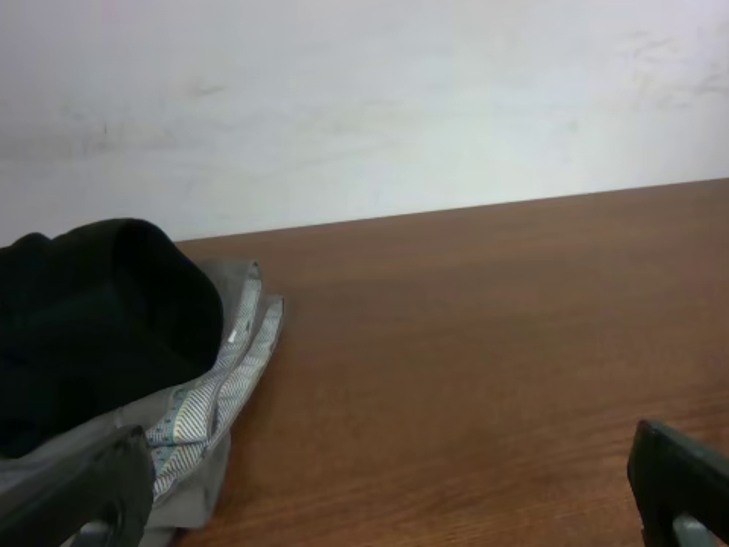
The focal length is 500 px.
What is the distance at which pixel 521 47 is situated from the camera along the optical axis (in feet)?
1.879

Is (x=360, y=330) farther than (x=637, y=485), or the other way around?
(x=360, y=330)

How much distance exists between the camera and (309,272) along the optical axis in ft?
1.725

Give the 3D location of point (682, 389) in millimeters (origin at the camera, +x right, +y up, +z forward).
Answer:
(230, -84, 340)

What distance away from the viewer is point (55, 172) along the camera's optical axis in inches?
21.84

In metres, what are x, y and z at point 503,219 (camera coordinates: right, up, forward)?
(0.177, 0.069, 0.618)

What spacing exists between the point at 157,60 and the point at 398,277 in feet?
1.099

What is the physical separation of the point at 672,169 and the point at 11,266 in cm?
78.4

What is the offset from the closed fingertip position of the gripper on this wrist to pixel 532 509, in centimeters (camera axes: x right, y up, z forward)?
(8.9, -9.9, 17.5)

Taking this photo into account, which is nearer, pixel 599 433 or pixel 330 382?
pixel 599 433

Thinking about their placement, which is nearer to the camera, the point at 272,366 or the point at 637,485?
the point at 637,485

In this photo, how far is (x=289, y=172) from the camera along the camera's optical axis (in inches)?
23.50

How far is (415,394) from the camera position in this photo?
14.06 inches

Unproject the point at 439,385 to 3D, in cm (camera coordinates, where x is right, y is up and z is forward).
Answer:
(5.6, -8.3, 36.3)

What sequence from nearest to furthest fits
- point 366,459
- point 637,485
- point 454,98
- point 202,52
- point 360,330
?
point 637,485
point 366,459
point 360,330
point 202,52
point 454,98

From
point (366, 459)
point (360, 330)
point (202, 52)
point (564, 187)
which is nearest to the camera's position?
point (366, 459)

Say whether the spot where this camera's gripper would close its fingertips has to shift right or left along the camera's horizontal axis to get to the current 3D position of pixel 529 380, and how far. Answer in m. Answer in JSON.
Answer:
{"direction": "right", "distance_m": 0.118}

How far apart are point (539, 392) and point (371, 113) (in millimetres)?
379

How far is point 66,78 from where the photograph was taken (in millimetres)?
515

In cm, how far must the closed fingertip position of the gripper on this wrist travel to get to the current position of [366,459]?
22.9

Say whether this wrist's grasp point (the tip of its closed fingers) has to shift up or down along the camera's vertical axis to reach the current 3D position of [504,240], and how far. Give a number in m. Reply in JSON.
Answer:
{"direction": "up", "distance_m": 0.072}

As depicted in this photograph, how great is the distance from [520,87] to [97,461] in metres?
0.621

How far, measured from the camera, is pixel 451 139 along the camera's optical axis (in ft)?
2.002

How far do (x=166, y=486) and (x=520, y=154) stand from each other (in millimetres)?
555

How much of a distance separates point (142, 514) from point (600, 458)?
0.285 meters

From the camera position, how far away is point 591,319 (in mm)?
421

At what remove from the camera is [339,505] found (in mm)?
282
